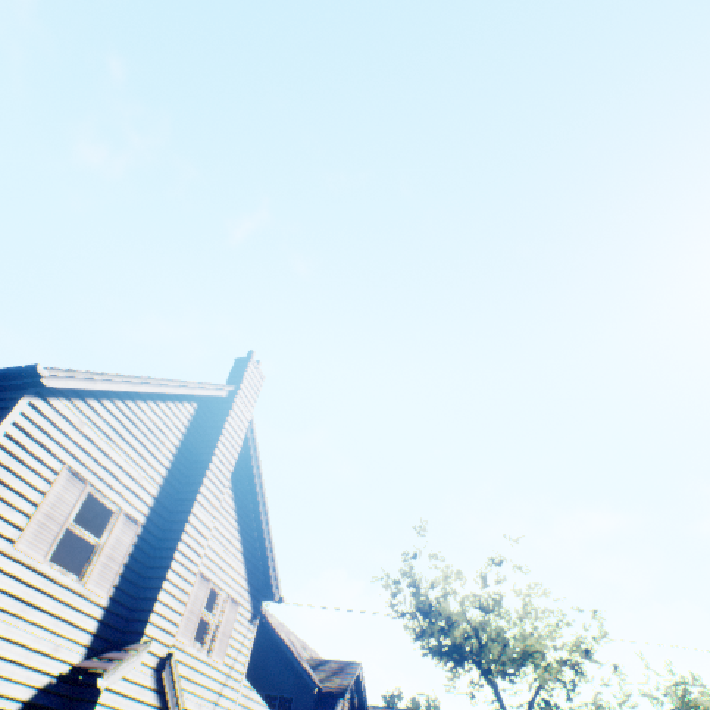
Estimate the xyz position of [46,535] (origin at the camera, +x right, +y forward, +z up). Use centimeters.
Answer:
(-550, 803, -327)

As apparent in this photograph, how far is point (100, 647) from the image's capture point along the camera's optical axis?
876 cm

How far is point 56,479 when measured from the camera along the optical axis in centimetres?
839

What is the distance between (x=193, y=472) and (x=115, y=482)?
8.03 feet

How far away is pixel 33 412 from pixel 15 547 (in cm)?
229

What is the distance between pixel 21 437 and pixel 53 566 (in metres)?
2.41

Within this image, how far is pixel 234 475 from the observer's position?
46.2 feet

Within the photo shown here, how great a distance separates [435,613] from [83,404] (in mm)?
33716

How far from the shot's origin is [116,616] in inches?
363

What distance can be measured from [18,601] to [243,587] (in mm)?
7302

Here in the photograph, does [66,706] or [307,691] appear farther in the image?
[307,691]

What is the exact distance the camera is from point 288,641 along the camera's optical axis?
28.1 m

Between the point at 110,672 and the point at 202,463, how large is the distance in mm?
4990

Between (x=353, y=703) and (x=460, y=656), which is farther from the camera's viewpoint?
(x=460, y=656)

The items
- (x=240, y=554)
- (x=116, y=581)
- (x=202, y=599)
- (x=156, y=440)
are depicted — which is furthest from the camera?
(x=240, y=554)

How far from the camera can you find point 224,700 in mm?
12121

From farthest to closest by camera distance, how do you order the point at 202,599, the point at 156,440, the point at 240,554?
the point at 240,554, the point at 202,599, the point at 156,440

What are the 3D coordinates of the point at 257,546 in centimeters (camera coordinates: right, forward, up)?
(-319, 1483, -632)

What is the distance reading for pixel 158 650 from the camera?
9.38 m

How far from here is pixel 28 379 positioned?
26.7ft

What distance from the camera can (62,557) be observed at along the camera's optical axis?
12.0 meters

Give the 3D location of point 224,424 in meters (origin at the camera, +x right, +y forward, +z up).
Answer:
(-3.69, 12.98, -2.03)

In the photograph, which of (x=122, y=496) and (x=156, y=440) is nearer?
(x=122, y=496)
